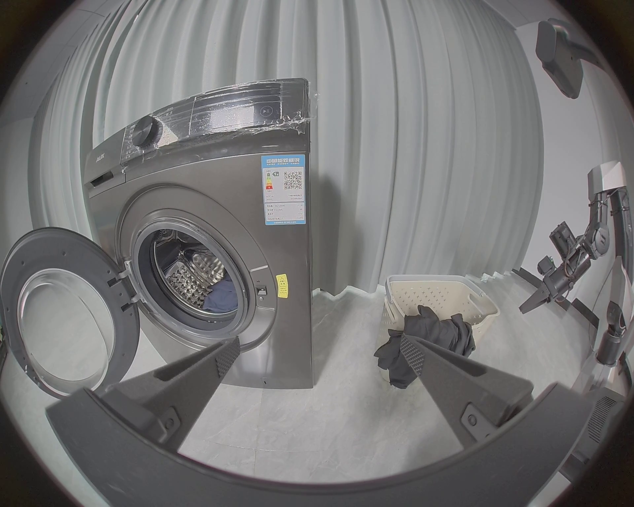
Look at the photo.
[request] From where the camera stands, is the surface at (317, 351) or the surface at (401, 247) closer?
[reply] The surface at (317, 351).
[request] For the basket located at (438, 290) and the surface at (247, 157), which is farther from the camera?
[reply] The basket located at (438, 290).
[request] depth of the surface at (465, 240)
[reply] 100.9 centimeters.
[request] Could you estimate how far the surface at (233, 295) is from the camera?
[reply] 53.3 centimeters.
